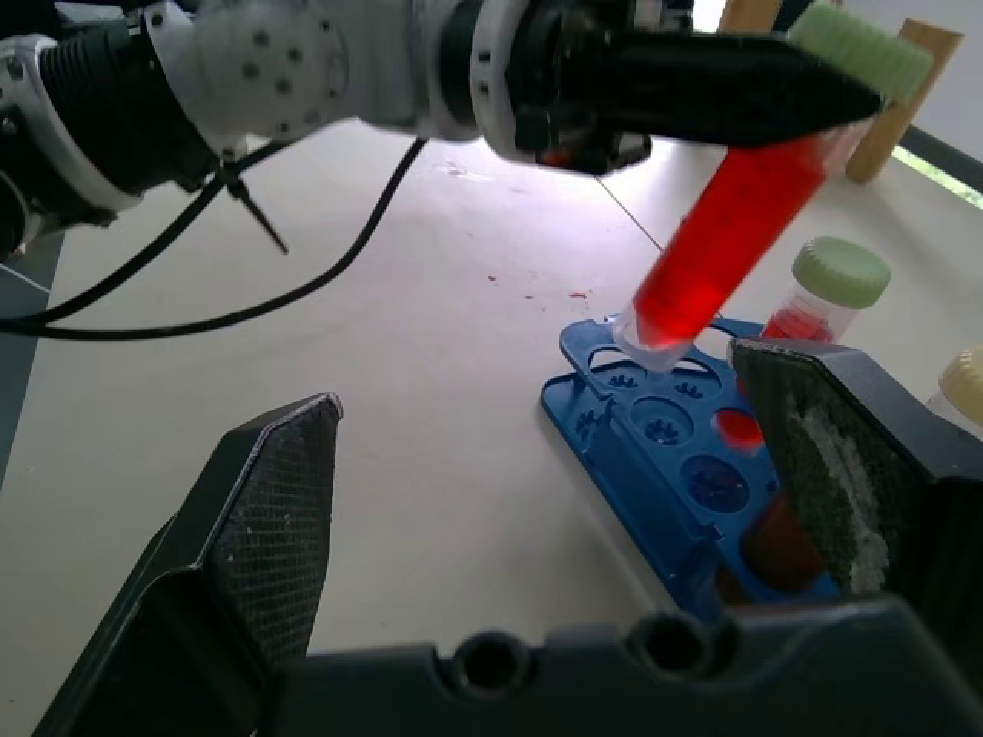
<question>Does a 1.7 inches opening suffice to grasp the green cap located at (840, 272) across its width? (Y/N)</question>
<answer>Y</answer>
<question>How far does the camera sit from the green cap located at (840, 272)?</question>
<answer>221 millimeters</answer>
